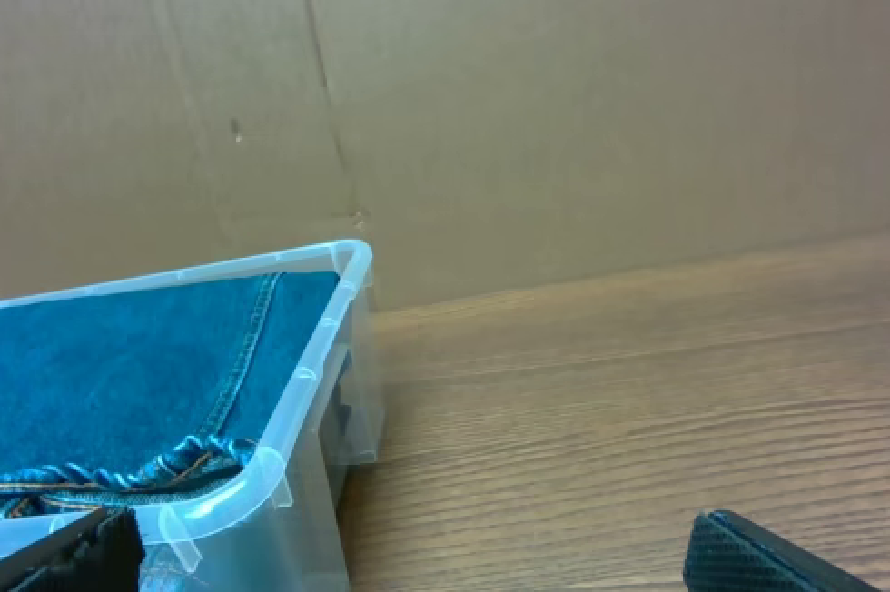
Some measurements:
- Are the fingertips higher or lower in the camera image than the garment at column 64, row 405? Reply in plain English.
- The fingertips are lower in the camera image.
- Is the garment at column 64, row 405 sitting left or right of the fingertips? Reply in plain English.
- Relative to the end effector, the garment at column 64, row 405 falls on the left.
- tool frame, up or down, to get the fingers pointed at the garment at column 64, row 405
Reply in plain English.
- In the gripper frame, the vertical direction toward the garment at column 64, row 405 is down.
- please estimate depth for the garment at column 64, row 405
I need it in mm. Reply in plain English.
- The garment at column 64, row 405 lies at roughly 309 mm from the camera.
